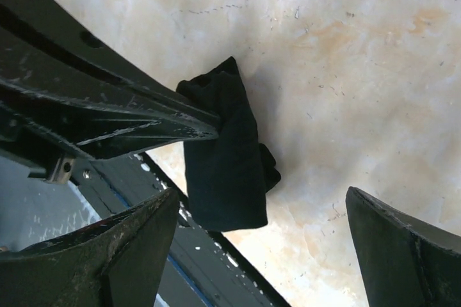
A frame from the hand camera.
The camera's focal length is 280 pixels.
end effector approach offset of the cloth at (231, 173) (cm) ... 2.0
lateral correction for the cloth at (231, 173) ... left
